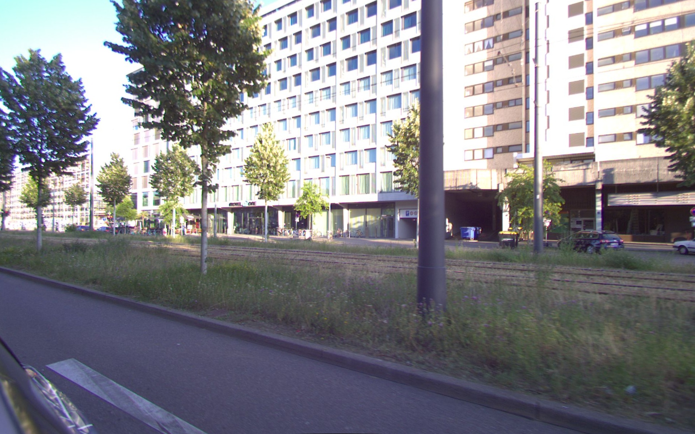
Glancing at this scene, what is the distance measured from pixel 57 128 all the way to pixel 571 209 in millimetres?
39983

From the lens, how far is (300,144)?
4791cm

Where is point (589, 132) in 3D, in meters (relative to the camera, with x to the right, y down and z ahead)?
(27.45, -8.98, 40.10)

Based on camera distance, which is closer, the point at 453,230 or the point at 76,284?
the point at 76,284

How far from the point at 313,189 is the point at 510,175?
742 inches

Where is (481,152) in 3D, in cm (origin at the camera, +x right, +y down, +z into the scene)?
(1791, -792, 4653)

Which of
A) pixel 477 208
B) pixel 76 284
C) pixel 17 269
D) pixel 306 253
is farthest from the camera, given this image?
pixel 477 208

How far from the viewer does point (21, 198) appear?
44.0 metres

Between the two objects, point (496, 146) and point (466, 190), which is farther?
point (496, 146)

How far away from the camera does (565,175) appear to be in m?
29.8

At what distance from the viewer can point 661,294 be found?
21.6ft

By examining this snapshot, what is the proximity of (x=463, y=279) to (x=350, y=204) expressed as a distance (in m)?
37.4

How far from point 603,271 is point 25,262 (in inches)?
655

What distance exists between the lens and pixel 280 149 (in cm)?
2244

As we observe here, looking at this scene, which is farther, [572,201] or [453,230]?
[453,230]

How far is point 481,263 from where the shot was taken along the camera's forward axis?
12.3 meters

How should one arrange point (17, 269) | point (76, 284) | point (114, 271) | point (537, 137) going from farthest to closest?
1. point (537, 137)
2. point (17, 269)
3. point (114, 271)
4. point (76, 284)

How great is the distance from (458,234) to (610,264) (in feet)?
110

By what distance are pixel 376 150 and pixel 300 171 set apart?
37.7 feet

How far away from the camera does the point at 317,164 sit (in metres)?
46.1

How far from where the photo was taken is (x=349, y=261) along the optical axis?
1279 cm

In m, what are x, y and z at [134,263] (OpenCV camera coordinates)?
(-6.28, 1.42, 10.94)

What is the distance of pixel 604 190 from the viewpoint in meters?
34.1
